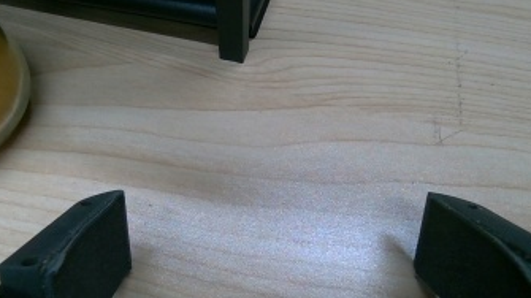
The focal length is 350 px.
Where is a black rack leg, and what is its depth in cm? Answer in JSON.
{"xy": [235, 29], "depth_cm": 16.0}
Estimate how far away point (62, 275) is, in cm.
6.6
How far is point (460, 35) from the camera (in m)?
0.181
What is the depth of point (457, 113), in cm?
16.0
